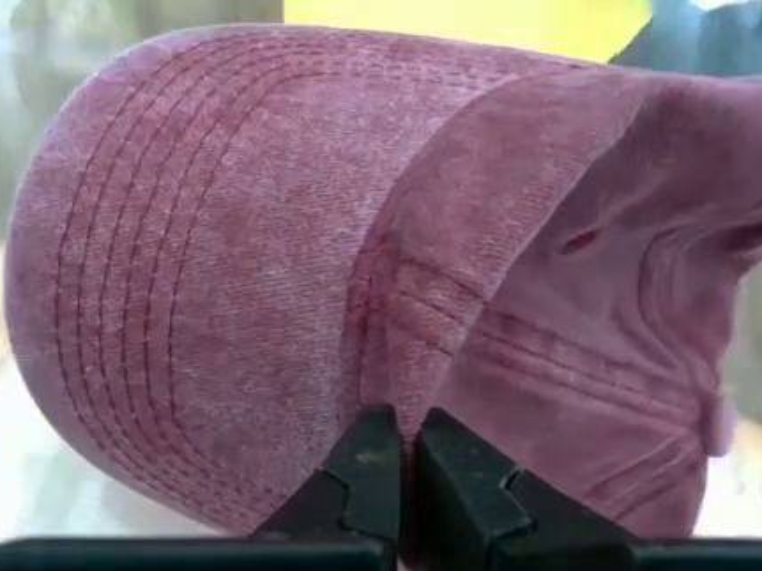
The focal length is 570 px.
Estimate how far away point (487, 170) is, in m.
0.10
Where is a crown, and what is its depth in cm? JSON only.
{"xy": [386, 375], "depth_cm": 9.4}
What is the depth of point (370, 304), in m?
0.10
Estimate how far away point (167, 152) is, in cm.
11.2
